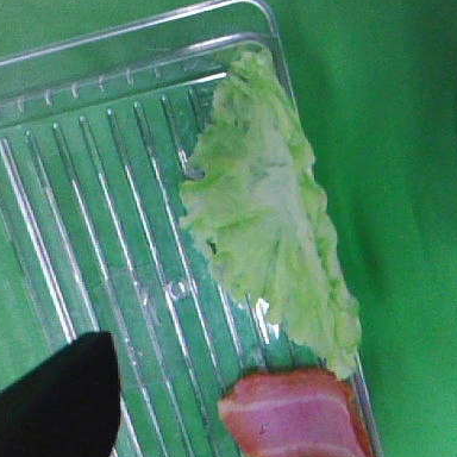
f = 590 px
Is the lettuce at [256, 218] less than 2 inches away from the gripper tips or not?
No

